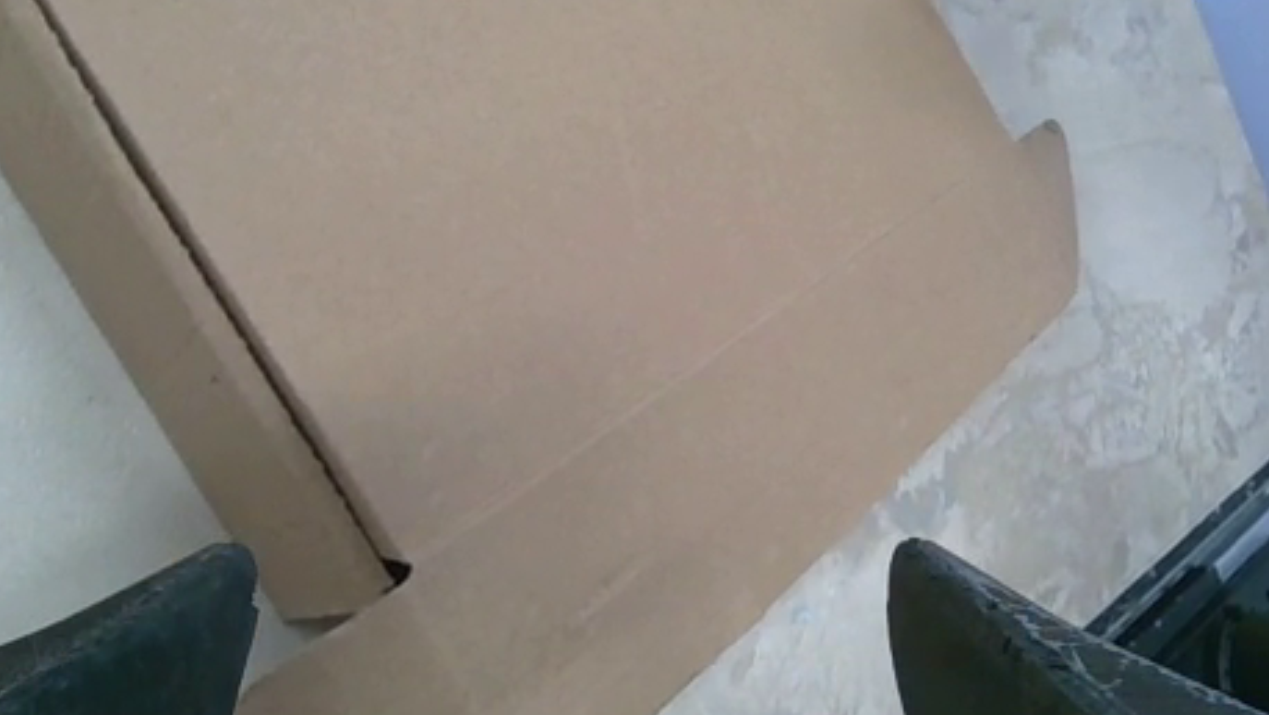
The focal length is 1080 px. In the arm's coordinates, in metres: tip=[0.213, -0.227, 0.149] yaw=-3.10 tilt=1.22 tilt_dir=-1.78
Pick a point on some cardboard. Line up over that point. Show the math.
Cardboard: at (483, 109)
Going straight down, the gripper lands at: (378, 613)
Error right in the image ≈ 0.015 m
Error up in the image ≈ 0.110 m
Image right, in the arm's axes = (cos(yaw), sin(yaw)) = (cos(-3.10), sin(-3.10)) = (-0.999, -0.042)
Image up, in the arm's axes = (-sin(yaw), cos(yaw)) = (0.042, -0.999)
Move = error right × image right + error up × image up = 0.015 × (-0.999, -0.042) + 0.110 × (0.042, -0.999) = (-0.010, -0.111) m
Target = tip + move = (0.213, -0.227) + (-0.010, -0.111) = (0.203, -0.338) m
Length of the move = √((-0.010)² + (-0.111)²) = 0.111 m
Lined up to begin with (within 0.02 m)? 0.111 ≥ 0.02, so no
